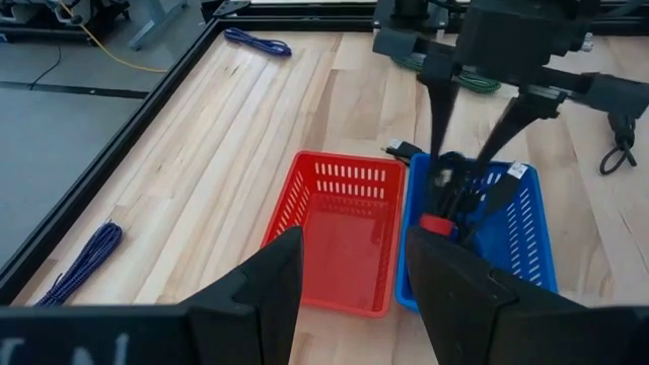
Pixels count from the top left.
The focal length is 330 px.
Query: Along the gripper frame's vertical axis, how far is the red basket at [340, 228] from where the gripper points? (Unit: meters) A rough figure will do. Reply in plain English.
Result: The up/down move of the end effector in its own frame that lines it up with the red basket at [340, 228] is 0.11 m down.
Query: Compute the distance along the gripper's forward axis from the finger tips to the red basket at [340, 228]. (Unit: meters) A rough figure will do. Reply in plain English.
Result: The fingertips would draw even with the red basket at [340, 228] after a forward move of 0.22 m.
